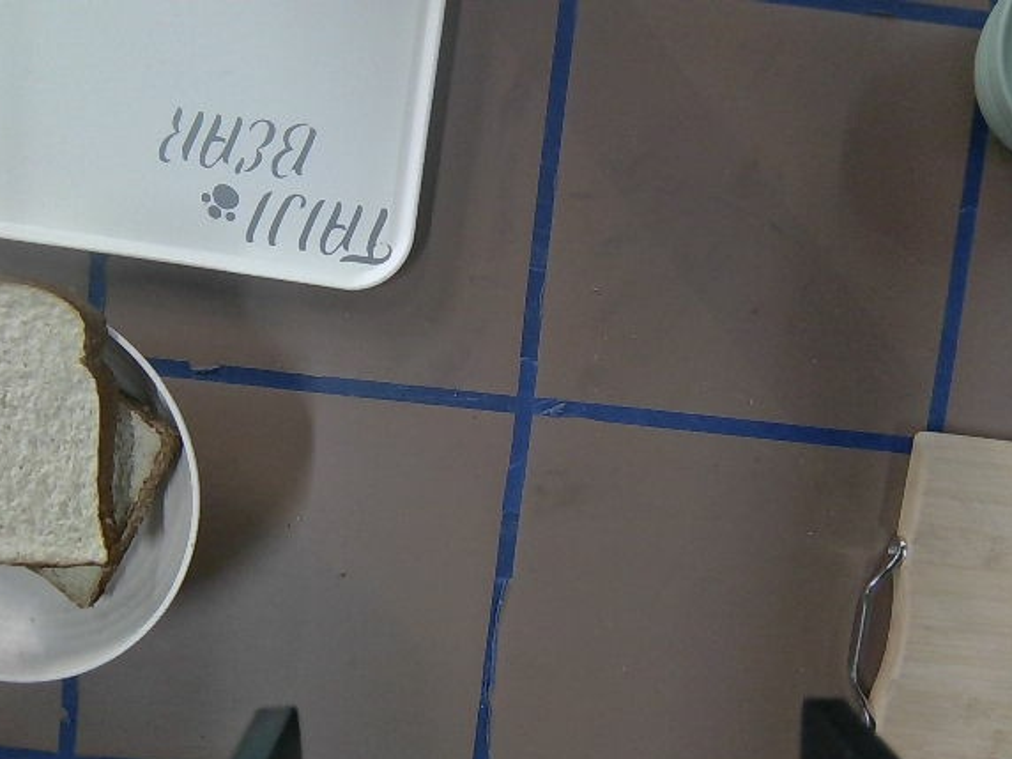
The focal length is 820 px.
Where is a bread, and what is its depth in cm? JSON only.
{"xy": [15, 388], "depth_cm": 37.9}
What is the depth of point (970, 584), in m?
0.465
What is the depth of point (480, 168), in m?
0.456
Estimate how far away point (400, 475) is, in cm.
47.2
